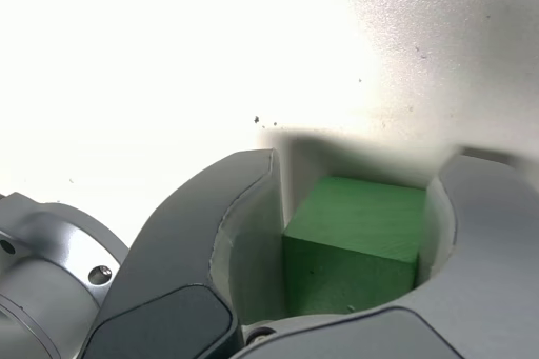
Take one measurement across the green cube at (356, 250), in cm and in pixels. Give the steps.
Physical size ~ 3.8 cm
Edges: (283, 243), (416, 256)
Apparent size = sqrt((416 - 283)**2 + (256 - 243)**2) = 134 px
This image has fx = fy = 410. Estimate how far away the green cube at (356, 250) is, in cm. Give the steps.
Distance = focal length * physical size / apparent size = 410 * 3.8 / 134 = 11.6 cm
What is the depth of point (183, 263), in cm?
7.9
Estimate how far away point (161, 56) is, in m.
0.161
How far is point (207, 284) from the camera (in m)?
0.074
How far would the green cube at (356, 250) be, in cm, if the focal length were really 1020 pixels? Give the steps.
Distance = focal length * physical size / apparent size = 1020 * 3.8 / 134 = 28.9 cm
